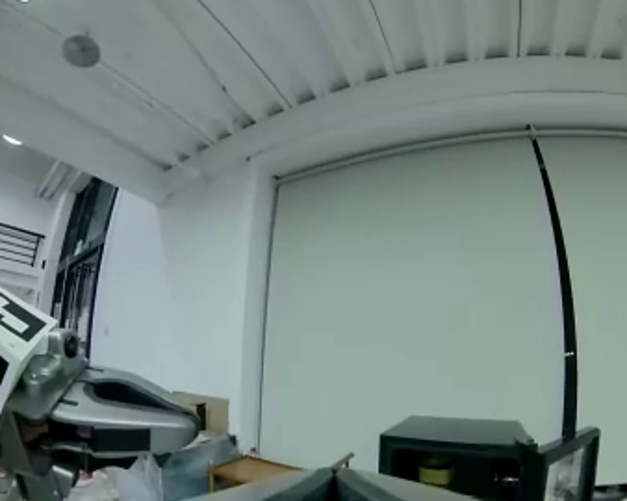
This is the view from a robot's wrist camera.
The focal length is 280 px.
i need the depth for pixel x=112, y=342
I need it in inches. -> 99.7 in
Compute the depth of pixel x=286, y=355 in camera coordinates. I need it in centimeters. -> 167.7 cm
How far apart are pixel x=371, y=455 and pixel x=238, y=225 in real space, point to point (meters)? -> 1.740 m
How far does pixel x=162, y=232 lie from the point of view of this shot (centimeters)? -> 258.7 cm
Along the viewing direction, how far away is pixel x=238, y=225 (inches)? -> 80.7 in
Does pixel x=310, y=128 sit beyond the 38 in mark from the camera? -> yes
